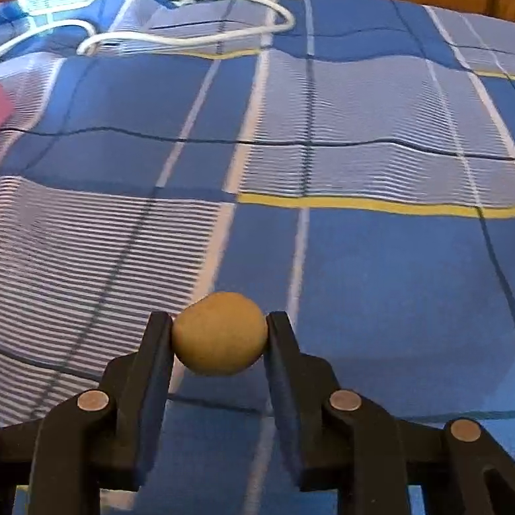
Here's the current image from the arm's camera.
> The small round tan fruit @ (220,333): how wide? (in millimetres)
26
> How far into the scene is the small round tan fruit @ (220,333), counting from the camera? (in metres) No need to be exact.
0.10
